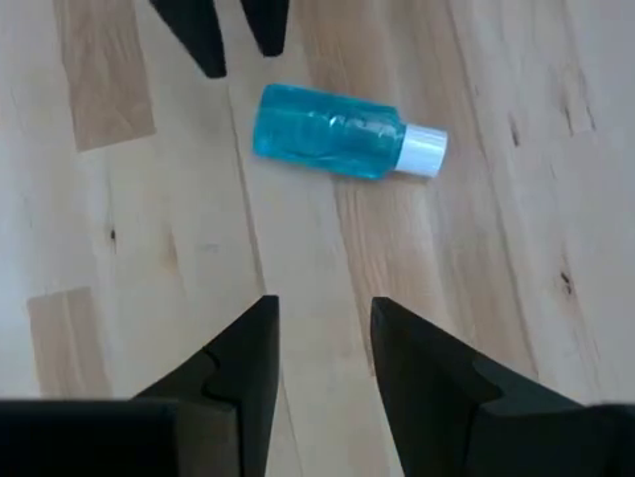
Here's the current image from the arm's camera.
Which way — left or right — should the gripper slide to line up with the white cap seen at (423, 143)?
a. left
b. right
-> b. right
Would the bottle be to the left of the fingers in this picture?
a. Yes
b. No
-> b. No
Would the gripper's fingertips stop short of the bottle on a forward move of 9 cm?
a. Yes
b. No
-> a. Yes
